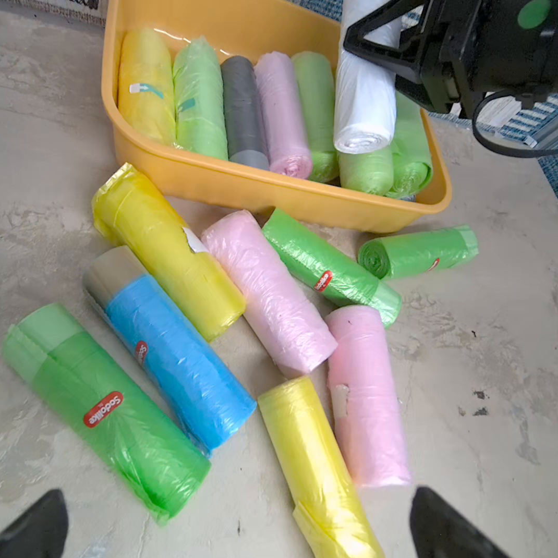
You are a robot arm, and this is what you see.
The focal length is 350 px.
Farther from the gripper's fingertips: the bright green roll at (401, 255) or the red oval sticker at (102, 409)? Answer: The bright green roll
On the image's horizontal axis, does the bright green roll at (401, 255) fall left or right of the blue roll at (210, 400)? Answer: Right
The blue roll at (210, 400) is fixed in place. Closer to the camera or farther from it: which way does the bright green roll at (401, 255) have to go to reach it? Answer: Closer
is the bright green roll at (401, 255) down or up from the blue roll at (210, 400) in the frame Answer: Up
